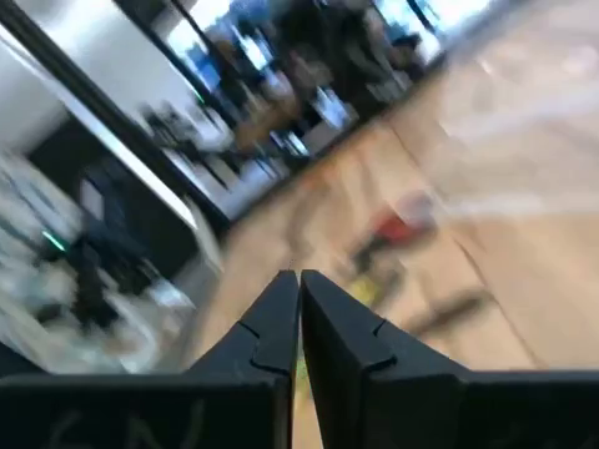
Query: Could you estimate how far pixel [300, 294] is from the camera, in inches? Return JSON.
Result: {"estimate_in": 3.7}
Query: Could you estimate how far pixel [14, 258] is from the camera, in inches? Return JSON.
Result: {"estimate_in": 96.4}
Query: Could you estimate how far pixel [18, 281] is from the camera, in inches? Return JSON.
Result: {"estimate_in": 95.3}
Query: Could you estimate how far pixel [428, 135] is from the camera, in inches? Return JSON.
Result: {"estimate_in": 21.4}
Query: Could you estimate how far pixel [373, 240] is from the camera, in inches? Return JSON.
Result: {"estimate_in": 17.6}
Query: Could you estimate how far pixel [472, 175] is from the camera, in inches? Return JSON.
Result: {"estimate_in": 16.2}
